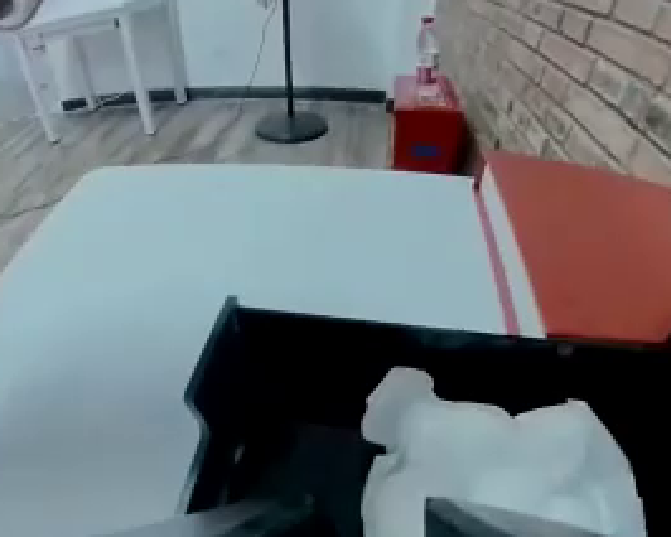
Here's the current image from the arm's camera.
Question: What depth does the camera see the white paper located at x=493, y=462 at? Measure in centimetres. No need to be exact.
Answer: ~11 cm

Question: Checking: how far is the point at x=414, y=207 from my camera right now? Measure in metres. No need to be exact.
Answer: ~0.27 m

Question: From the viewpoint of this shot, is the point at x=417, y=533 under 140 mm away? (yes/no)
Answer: yes

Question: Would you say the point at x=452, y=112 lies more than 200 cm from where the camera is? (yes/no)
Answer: no

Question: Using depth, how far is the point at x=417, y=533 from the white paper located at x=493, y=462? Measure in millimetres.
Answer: ~33 mm

